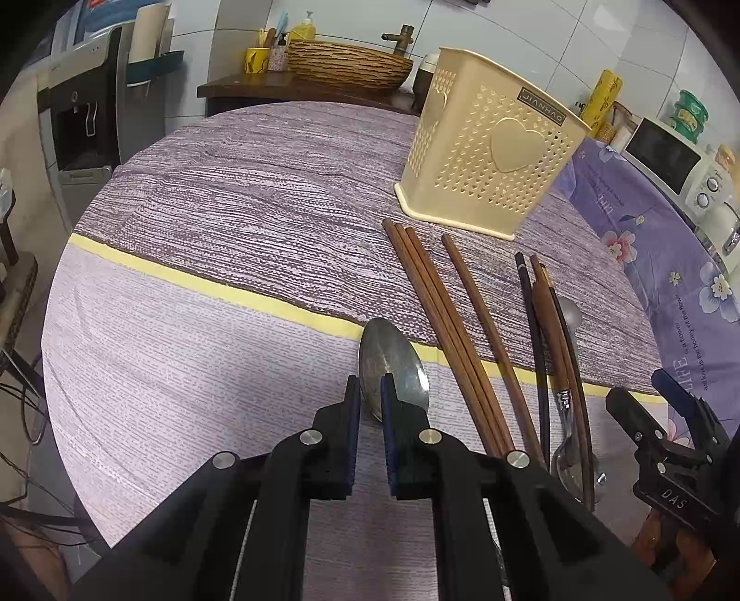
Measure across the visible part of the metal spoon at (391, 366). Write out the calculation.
Actual span ≈ 3.1 cm
Endpoints: (358, 373), (421, 360)
Span in the image = √((421 − 358)² + (373 − 360)²) = 64 px
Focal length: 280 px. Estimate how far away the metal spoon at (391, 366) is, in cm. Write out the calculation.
Distance from the camera = focal length × actual span / span in the image = 280 × 3.1 / 64 = 13.6 cm
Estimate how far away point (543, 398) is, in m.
0.156
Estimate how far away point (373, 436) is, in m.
0.122
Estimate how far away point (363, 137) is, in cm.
35.0
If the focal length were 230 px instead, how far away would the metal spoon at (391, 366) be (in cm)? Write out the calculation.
Distance from the camera = focal length × actual span / span in the image = 230 × 3.1 / 64 = 11.1 cm
